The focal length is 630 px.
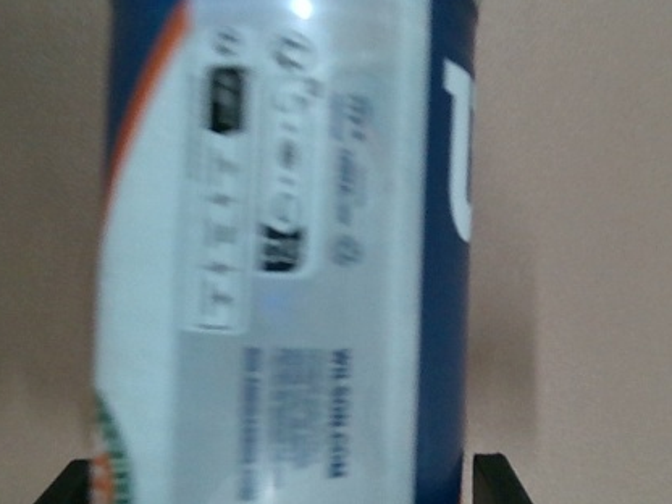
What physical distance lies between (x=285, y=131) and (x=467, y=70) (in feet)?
0.14

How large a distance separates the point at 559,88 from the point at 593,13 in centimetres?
2.5

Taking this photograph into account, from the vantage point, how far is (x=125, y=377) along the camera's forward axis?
0.11m

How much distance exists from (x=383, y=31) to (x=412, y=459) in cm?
7.6

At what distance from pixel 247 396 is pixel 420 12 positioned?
0.07 m

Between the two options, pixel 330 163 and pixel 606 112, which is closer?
pixel 330 163

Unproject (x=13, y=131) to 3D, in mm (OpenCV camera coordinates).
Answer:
(-91, -34, 175)

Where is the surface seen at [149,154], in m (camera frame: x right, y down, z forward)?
(-0.032, -0.017, 0.108)

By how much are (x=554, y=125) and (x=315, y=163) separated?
0.343 feet

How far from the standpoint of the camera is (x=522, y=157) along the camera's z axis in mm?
181

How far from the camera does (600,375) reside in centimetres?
17.7

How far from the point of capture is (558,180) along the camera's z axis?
18.2 centimetres

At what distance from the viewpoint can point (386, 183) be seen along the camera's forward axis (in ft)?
0.36

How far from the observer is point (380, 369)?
109 millimetres

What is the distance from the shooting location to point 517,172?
0.18 meters

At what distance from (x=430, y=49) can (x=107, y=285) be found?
73mm

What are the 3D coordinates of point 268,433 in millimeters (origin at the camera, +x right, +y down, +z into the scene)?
(-11, 30, 104)

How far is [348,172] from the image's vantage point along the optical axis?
107 mm

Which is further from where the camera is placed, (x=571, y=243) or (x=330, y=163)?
(x=571, y=243)

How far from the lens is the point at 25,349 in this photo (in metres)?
0.17

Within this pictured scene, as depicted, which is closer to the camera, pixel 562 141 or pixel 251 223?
pixel 251 223
